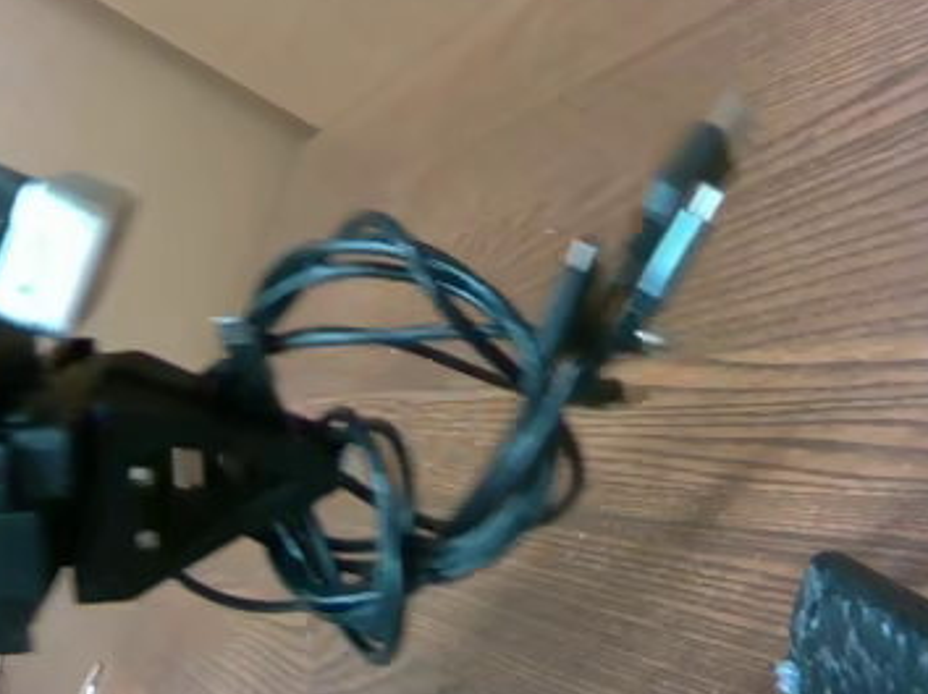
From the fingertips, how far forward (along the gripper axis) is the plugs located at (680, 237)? 11 cm
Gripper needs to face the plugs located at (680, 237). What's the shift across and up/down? right: 7 cm / up: 0 cm
